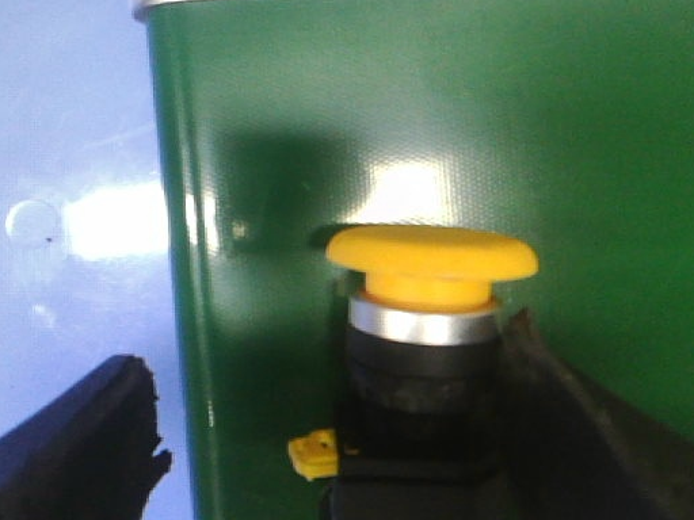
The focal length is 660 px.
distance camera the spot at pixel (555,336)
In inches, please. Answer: 6 inches.
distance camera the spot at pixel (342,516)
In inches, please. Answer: 4 inches.
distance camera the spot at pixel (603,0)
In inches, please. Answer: 6 inches.
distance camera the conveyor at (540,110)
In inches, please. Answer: 6 inches.
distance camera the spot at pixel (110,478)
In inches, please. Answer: 4 inches.
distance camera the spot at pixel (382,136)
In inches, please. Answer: 6 inches.
